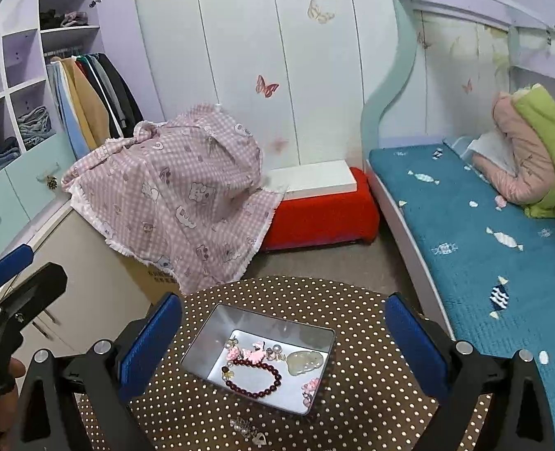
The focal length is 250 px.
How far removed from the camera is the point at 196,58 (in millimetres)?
1107

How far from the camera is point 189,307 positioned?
376 millimetres

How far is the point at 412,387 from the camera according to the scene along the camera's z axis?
0.698ft

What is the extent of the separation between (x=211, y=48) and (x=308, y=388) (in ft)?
4.76

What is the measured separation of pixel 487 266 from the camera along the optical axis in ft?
1.95

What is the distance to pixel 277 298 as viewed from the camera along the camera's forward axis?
0.36m

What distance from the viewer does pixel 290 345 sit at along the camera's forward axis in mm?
294

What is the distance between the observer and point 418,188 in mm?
992

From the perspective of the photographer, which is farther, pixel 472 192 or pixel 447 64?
pixel 447 64

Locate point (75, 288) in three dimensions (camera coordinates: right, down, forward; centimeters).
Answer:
(-79.4, 24.7, 74.1)

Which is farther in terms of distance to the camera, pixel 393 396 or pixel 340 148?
pixel 340 148

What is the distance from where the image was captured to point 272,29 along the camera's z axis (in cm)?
101.4

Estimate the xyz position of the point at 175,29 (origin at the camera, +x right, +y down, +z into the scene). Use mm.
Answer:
(-560, -1063, 989)

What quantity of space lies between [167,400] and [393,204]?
103.3 centimetres

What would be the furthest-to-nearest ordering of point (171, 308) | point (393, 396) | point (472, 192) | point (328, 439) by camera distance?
point (472, 192)
point (393, 396)
point (328, 439)
point (171, 308)

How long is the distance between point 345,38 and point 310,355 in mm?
1381

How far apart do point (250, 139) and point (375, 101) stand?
71.3 cm

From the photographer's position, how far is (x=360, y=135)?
1.34 m

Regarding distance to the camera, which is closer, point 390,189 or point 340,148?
point 390,189

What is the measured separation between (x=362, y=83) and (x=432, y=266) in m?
1.01

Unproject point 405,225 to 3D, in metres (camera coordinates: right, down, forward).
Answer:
(0.485, 0.001, 0.877)

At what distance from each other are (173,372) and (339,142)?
54.43 inches

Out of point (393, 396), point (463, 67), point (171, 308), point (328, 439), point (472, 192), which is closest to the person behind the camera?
point (171, 308)
